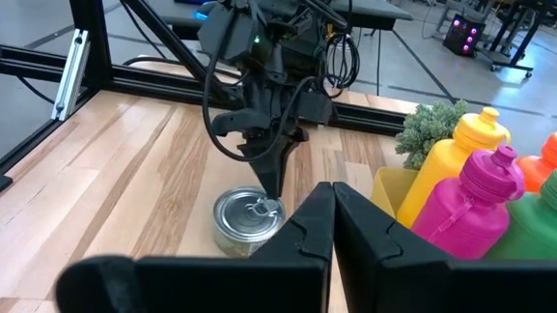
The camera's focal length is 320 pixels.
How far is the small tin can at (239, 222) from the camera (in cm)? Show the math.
Physical size ≈ 8.2 cm
Edge pixels: (217, 245), (266, 196)
Size in pixels = √((266 − 217)² + (245 − 196)²) = 69 px
Depth = focal length × physical size / size in pixels = 320 × 8.2 / 69 = 38.0 cm
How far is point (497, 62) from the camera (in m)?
4.08
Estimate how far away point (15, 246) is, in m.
0.32
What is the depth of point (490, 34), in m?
4.61
